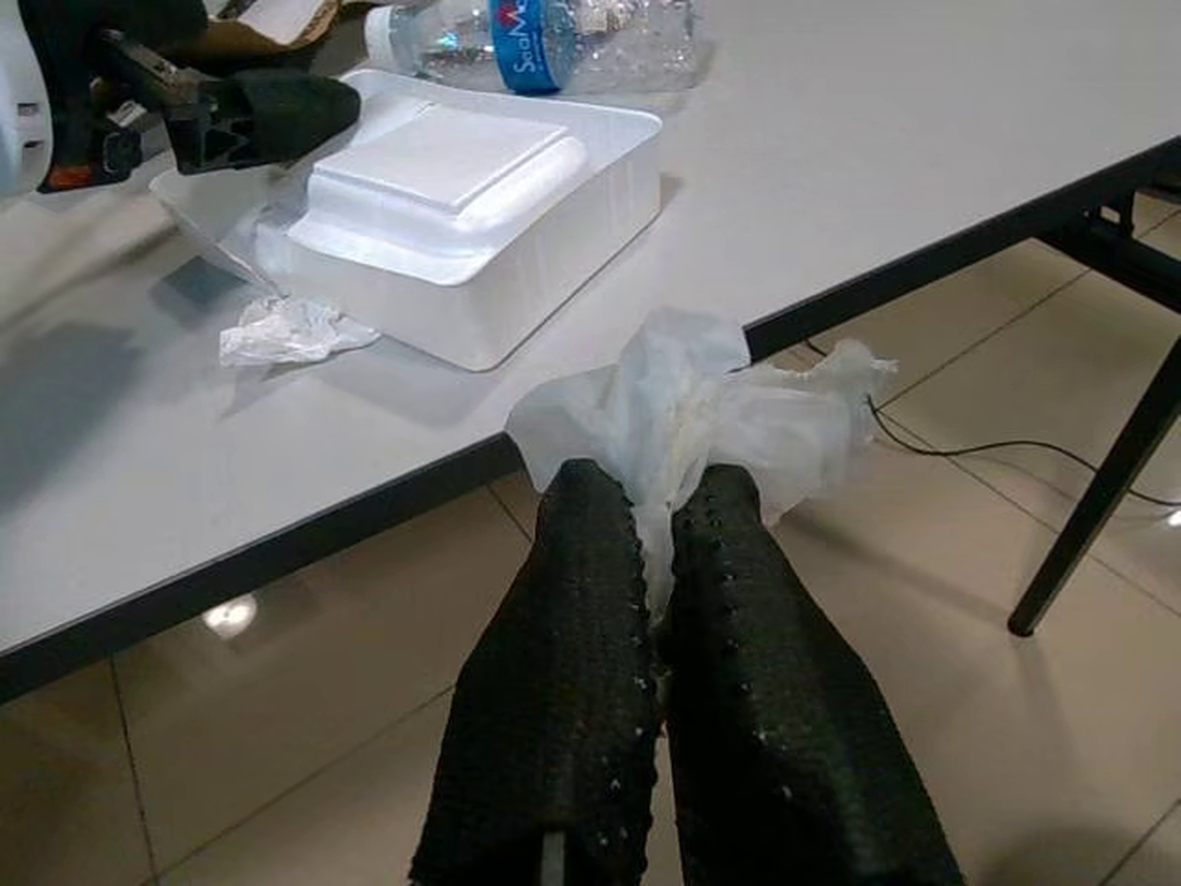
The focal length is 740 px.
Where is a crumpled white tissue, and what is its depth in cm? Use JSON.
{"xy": [691, 407], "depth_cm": 8.9}
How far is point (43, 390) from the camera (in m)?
0.244
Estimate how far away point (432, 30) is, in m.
0.351
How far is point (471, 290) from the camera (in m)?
0.204
